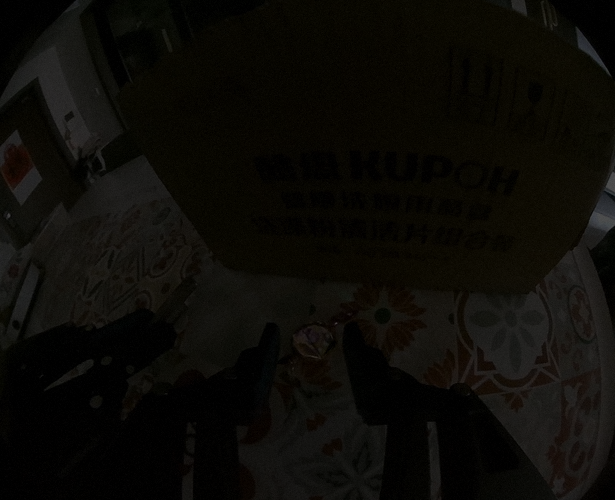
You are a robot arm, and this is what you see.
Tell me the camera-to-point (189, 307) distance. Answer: around 16.9cm
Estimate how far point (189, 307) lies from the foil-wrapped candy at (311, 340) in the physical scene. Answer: around 10.9cm
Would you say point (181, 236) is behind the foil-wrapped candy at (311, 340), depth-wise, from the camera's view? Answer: yes
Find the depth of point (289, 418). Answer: around 11.1cm
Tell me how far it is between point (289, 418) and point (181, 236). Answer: around 20.9cm
